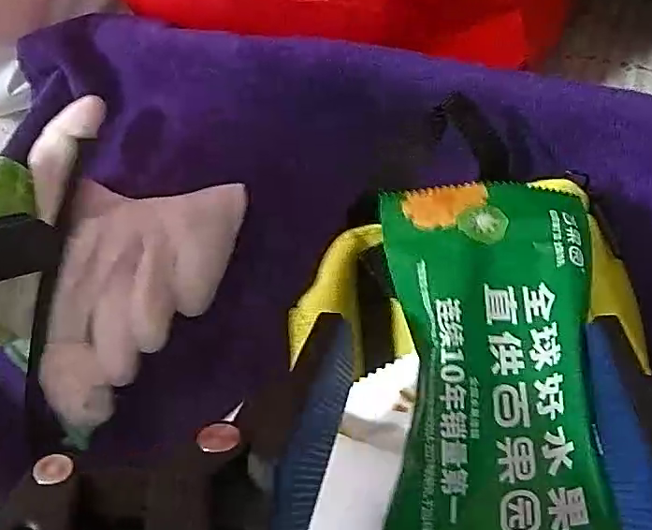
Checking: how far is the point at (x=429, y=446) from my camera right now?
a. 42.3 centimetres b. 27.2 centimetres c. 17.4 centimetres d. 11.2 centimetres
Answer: d. 11.2 centimetres
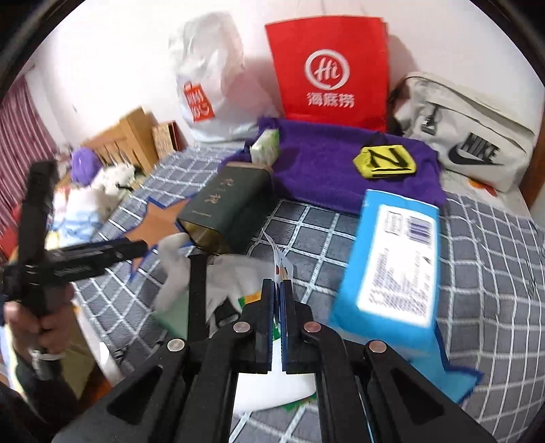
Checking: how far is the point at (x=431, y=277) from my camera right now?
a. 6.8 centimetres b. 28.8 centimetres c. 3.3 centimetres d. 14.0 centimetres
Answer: d. 14.0 centimetres
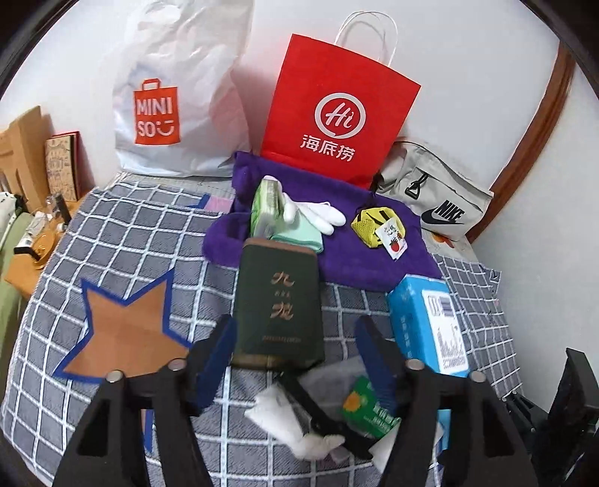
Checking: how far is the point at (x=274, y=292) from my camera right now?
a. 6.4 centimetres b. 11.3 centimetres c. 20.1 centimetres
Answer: c. 20.1 centimetres
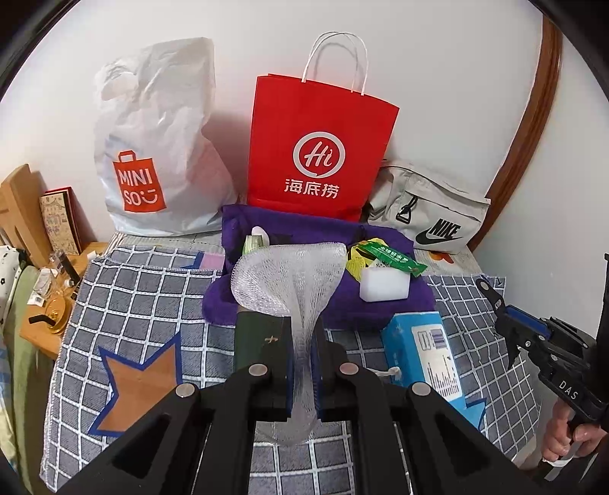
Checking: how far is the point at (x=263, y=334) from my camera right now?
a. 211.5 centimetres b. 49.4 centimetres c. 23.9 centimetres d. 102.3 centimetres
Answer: c. 23.9 centimetres
